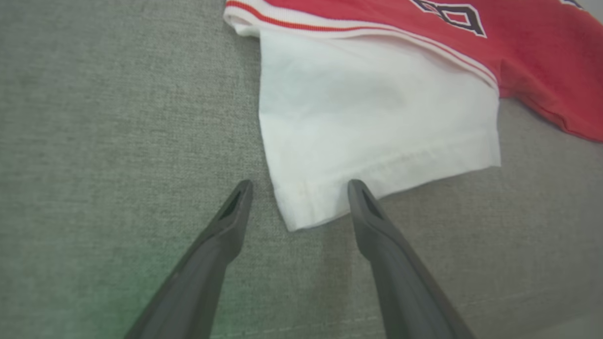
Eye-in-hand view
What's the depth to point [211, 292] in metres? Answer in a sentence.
I'd estimate 0.066 metres.
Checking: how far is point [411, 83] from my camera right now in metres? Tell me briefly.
Close to 0.127 metres.
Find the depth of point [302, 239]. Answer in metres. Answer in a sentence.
Its depth is about 0.123 metres.
